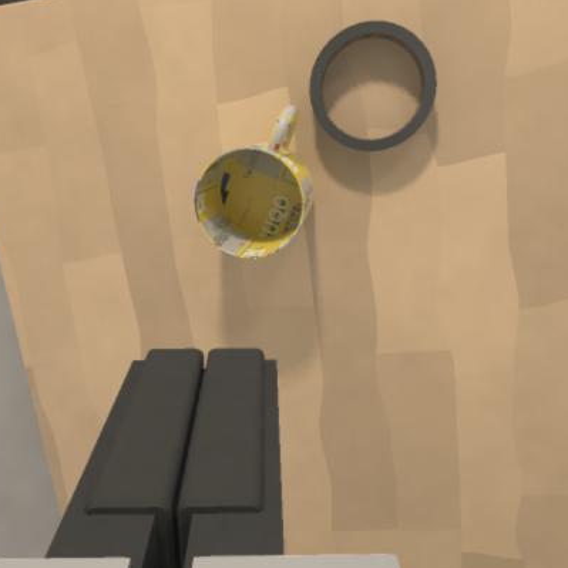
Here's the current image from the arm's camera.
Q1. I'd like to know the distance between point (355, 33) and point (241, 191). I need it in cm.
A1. about 15cm

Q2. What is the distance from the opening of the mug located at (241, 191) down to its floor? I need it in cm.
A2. about 7cm

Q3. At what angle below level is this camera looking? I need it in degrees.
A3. about 71°

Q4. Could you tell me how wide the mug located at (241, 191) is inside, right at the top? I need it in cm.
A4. about 8cm

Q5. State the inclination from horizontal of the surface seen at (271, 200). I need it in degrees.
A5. about 0°

